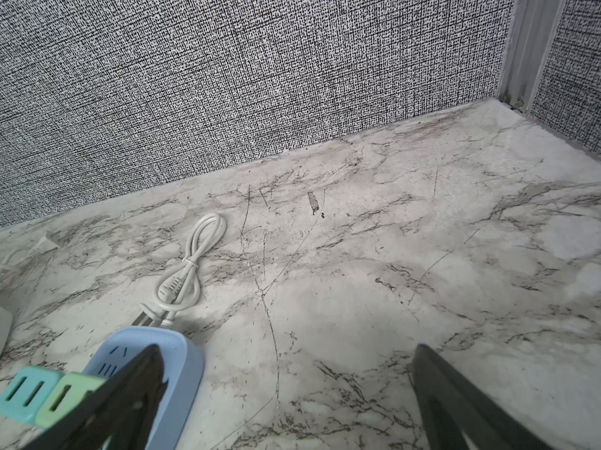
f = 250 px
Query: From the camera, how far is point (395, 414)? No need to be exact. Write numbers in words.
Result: seventeen centimetres
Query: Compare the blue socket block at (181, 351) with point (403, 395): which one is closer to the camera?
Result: point (403, 395)
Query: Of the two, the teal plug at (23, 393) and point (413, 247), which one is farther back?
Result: point (413, 247)
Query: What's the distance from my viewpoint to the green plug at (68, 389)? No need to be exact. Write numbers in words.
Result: fifteen centimetres
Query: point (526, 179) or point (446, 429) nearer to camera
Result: point (446, 429)
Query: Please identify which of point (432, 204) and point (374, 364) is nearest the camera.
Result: point (374, 364)
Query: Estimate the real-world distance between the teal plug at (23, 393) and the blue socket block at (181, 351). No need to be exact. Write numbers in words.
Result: nine centimetres
